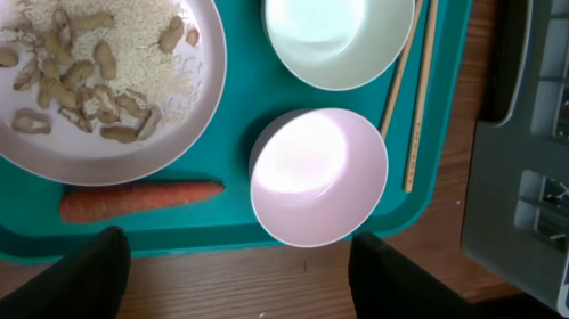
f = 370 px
Operator: If a crop mistakenly cut the orange carrot out of the photo, which half was removed, right or left?
Robot: left
Operator: Does moving the orange carrot to the image centre require decreasing its x-coordinate?
Robot: no
